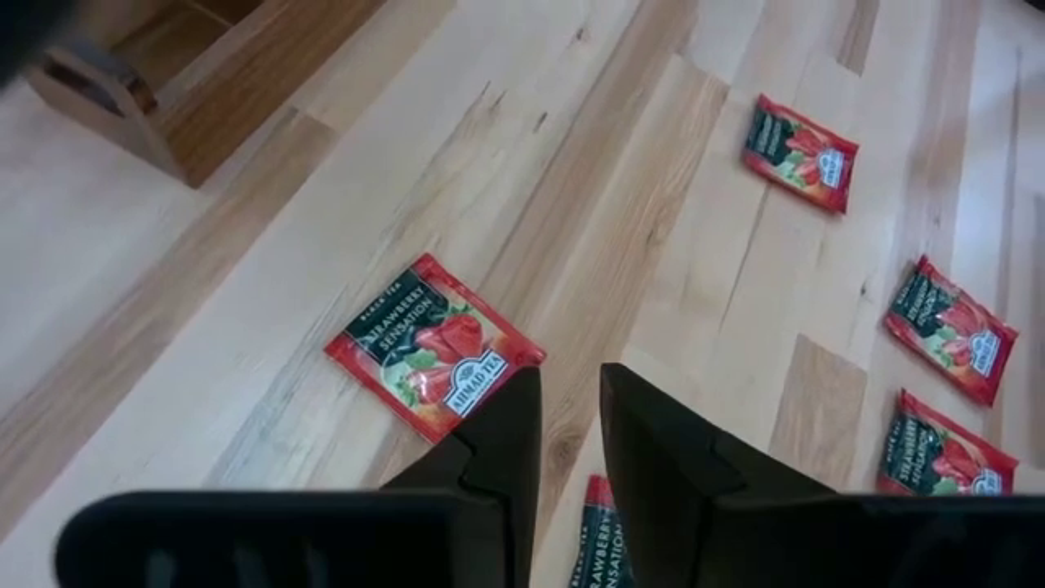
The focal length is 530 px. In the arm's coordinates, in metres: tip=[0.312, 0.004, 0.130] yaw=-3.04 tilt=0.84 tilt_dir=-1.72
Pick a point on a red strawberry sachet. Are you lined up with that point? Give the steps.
Red strawberry sachet: pixel (435, 347)
Where the gripper would land if lowered vertically: (466, 478)
Error right in the image ≈ -0.018 m
Error up in the image ≈ 0.054 m
Image right, in the arm's axes = (cos(yaw), sin(yaw)) = (cos(-3.04), sin(-3.04)) = (-0.995, -0.101)
Image up, in the arm's axes = (-sin(yaw), cos(yaw)) = (0.101, -0.995)
Move = error right · image right + error up · image up = -0.018 · (-0.995, -0.101) + 0.054 · (0.101, -0.995) = (0.023, -0.052) m
Goal = tip + move = (0.312, 0.004) + (0.023, -0.052) = (0.335, -0.048) m
Distance to move = √(0.023² + (-0.052)²) = 0.057 m
Lined up (within 0.02 m)? 0.057 ≥ 0.02, so no
